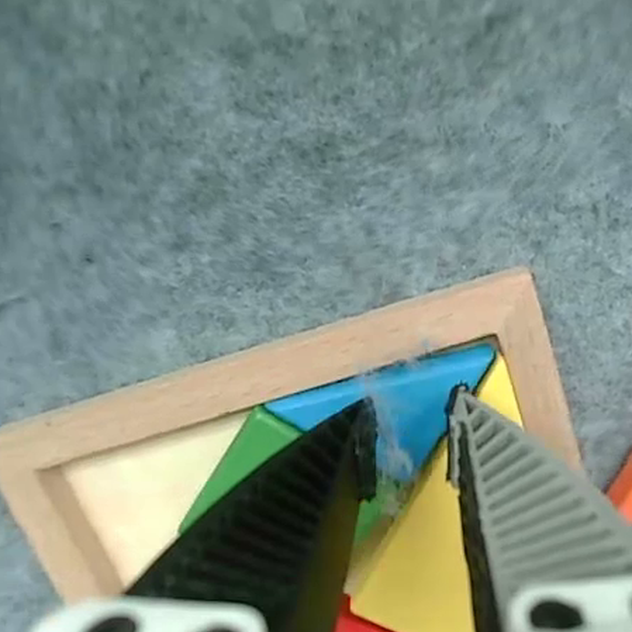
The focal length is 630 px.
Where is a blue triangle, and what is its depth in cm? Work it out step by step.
Pixel: (411, 393)
Edge pixels: (377, 372), (408, 479)
Apparent size = sqrt((408 - 377)**2 + (479 - 372)**2) = 111 px
Physical size ~ 2.4 cm
Distance from the camera = focal length * physical size / apparent size = 630 * 2.4 / 111 = 13.6 cm
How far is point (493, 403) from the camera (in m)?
0.130
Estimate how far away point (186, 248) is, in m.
0.131
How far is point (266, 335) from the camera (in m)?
0.136
